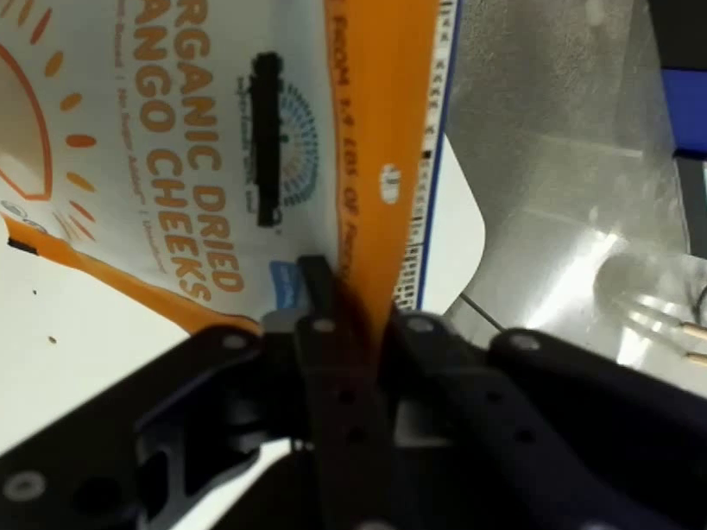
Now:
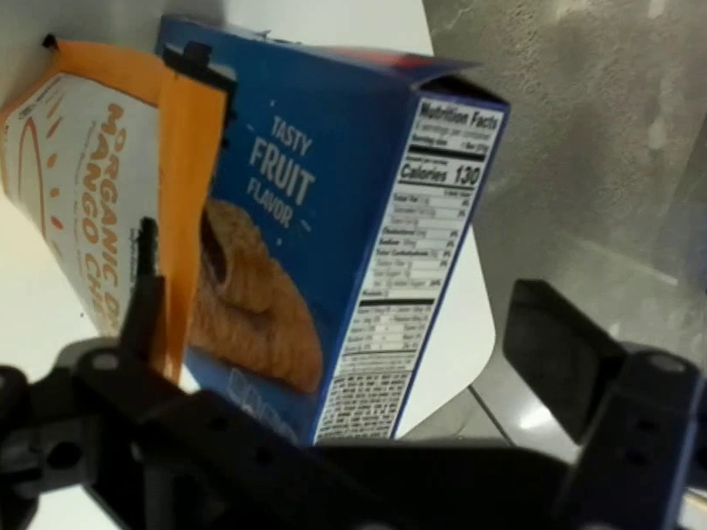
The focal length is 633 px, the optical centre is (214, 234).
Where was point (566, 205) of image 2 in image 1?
[522, 100]
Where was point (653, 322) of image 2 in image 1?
[629, 198]
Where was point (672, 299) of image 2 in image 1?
[642, 172]
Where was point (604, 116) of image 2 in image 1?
[540, 3]
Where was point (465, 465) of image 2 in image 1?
on the gripper
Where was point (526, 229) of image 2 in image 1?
[488, 132]
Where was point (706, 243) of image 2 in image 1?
[663, 109]
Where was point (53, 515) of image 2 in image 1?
hidden
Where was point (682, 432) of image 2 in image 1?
on the gripper
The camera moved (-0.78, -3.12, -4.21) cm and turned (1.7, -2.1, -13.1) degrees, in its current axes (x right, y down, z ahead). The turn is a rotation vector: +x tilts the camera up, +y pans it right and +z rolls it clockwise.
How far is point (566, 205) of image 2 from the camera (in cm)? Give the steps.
Same point in image 1: (522, 100)
Lens distortion: small
Without the rotation = (522, 100) rotated by (-1.7, 2.1, 13.1) degrees = (570, 194)
Parallax in y = 194 - 205 = -11 px
Pixels from centre = 194 - 234 = -40 px
Depth = (focal length · move down - pixels from centre · move ahead) / parallax = (633 · (-3.12) - (-40) · (-4.21)) / (-11) = (-1974.96 - 168.4) / (-11) = -2143.36 / (-11) = 194.9 cm
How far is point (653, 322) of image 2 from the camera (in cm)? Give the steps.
Same point in image 1: (629, 198)
Lens distortion: small
Without the rotation = (629, 198) rotated by (-1.7, 2.1, 13.1) degrees = (658, 316)
Parallax in y = 316 - 322 = -6 px, too small to triangulate
Depth ≈ 245.6 cm
